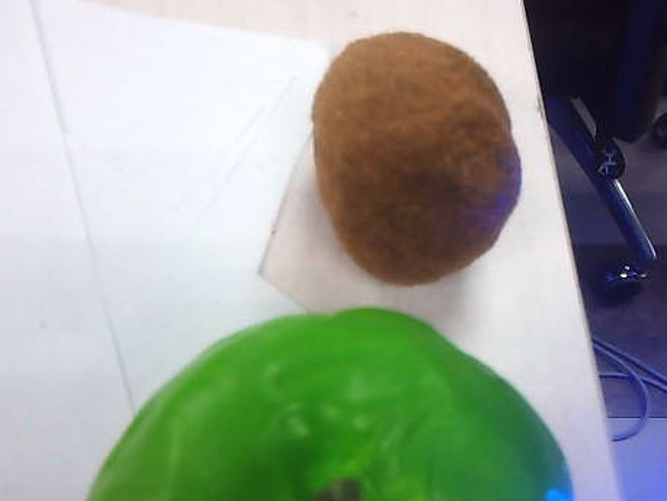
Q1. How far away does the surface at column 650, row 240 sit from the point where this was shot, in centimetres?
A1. That's 108.6 centimeters.

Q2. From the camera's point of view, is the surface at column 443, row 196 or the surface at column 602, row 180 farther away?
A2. The more distant is the surface at column 602, row 180.

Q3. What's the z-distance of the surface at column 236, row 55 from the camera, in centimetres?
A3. Maybe 23.6 centimeters.

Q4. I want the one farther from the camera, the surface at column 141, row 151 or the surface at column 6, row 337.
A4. The surface at column 141, row 151.

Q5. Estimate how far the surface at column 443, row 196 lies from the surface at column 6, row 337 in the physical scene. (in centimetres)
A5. Roughly 11.8 centimeters in a straight line.

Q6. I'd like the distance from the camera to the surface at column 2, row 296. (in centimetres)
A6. The depth is 18.4 centimeters.

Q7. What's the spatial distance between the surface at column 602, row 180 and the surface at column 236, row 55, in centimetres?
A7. Just about 84.8 centimeters.

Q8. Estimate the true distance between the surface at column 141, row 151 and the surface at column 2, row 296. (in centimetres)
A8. I'd say 5.9 centimeters.

